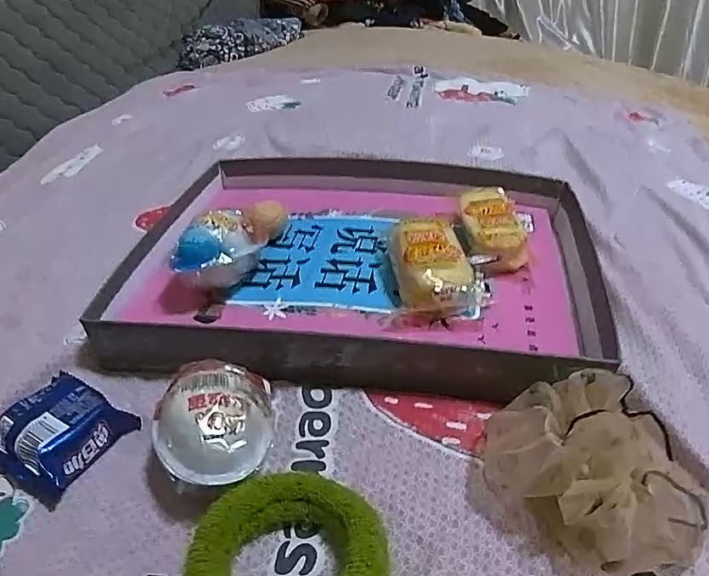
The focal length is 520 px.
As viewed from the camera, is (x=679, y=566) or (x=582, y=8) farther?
(x=582, y=8)

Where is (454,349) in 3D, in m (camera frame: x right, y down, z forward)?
(0.048, 0.029, 0.245)

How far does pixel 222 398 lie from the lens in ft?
0.667

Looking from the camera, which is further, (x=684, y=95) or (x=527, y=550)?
(x=684, y=95)

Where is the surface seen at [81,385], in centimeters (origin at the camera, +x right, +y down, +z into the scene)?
(-15.0, 4.4, 25.5)

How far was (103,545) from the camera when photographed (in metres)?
0.188

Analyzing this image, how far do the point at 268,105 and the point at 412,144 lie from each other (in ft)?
0.817

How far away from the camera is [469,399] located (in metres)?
0.257

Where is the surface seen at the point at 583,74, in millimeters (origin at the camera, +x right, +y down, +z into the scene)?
(497, -525, 1056)

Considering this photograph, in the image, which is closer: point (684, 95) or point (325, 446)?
point (325, 446)

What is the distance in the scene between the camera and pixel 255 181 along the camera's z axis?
464mm

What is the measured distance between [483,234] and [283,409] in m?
0.175

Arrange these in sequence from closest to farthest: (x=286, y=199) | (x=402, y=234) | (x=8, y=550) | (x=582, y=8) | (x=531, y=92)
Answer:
(x=8, y=550)
(x=402, y=234)
(x=286, y=199)
(x=531, y=92)
(x=582, y=8)

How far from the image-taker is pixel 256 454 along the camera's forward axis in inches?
7.93

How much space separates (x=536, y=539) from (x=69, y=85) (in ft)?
3.397

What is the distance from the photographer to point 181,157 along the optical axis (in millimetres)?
542

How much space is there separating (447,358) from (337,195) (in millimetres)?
235

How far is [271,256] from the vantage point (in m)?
0.375

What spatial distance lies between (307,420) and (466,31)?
73.03 inches

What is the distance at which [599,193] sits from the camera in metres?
0.448

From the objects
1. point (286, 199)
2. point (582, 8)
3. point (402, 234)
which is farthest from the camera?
point (582, 8)

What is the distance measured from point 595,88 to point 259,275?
0.878m

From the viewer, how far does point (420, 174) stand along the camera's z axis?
0.438 m
